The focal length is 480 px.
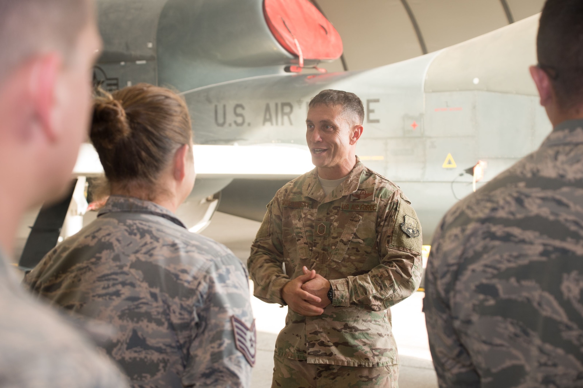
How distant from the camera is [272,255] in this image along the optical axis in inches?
84.6

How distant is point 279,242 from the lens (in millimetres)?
2176

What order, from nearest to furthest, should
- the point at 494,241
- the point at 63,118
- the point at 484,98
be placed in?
the point at 63,118 < the point at 494,241 < the point at 484,98

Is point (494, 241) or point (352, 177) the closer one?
point (494, 241)

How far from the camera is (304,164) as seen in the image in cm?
540

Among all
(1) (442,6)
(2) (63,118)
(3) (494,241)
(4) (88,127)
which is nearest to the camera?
(2) (63,118)

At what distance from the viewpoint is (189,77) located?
623 cm

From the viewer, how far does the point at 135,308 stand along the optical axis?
1048 millimetres

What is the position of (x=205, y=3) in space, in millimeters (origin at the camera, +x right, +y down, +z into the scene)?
(-1083, -2384, 5969)

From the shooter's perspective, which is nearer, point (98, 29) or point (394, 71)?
point (394, 71)

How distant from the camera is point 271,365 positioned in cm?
343

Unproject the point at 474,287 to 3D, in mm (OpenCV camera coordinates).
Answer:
(369, 189, 961)

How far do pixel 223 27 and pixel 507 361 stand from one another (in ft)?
18.4

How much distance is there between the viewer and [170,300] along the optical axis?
1.04 m

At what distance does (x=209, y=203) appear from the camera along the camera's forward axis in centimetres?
697

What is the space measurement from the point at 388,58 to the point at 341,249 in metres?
12.7

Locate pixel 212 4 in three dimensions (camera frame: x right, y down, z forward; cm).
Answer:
(-98, -235, 590)

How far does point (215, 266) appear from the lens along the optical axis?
3.49 feet

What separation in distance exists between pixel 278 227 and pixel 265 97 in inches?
149

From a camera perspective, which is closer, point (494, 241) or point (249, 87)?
point (494, 241)

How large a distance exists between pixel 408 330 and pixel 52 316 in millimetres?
4029

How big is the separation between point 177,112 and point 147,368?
607 millimetres

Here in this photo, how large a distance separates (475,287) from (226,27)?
18.0 ft
